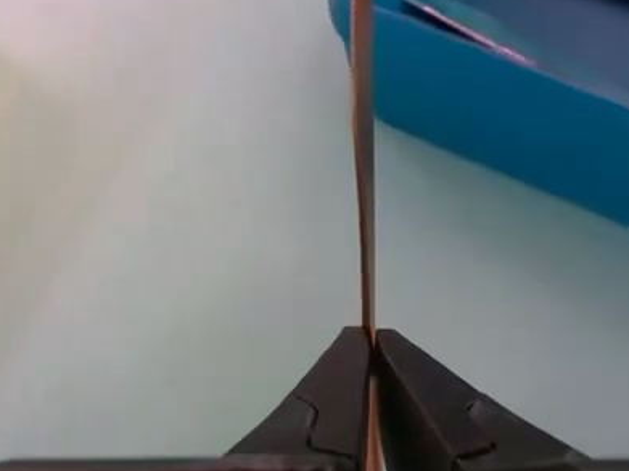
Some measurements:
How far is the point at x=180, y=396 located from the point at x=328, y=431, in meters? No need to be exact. Around 0.12 m, point to point.
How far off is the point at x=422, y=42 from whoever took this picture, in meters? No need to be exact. That's 0.13 m.
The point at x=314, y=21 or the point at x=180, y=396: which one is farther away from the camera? The more distant is the point at x=314, y=21.
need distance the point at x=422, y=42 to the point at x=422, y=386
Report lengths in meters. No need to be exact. roughly 0.09 m
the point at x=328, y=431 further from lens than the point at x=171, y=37 no
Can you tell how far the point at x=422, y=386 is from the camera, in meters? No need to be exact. Around 0.08 m.
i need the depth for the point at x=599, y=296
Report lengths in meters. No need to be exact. Estimated at 0.17 m.
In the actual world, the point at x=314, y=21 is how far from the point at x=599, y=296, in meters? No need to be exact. Around 0.15 m, point to point.
